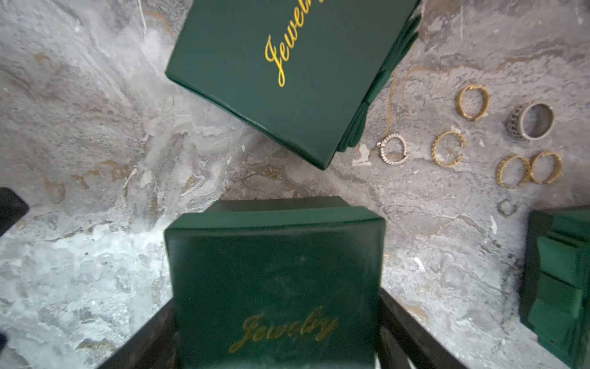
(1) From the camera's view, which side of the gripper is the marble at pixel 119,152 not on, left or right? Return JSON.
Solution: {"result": "right"}
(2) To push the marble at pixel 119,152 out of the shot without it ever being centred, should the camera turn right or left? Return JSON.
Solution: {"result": "right"}
